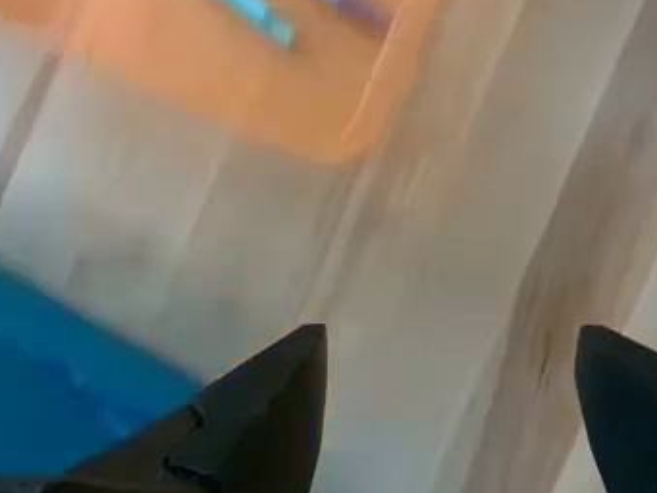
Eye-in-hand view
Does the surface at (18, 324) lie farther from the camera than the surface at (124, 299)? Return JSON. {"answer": false}
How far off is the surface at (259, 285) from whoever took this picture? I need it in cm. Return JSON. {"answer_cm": 26.6}
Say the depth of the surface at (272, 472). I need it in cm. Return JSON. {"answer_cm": 7.5}
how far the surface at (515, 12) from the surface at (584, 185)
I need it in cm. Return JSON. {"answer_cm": 7.7}
